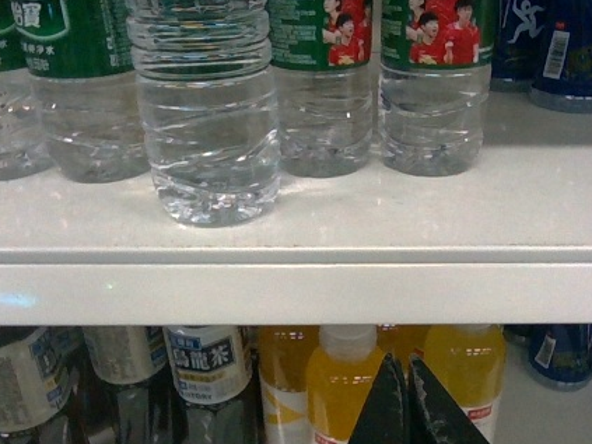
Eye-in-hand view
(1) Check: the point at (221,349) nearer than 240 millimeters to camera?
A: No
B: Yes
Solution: A: No
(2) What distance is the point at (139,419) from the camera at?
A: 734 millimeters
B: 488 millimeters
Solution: B: 488 millimeters
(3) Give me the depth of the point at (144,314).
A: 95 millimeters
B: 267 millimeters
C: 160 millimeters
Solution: B: 267 millimeters
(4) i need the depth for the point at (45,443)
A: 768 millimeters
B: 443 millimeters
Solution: B: 443 millimeters
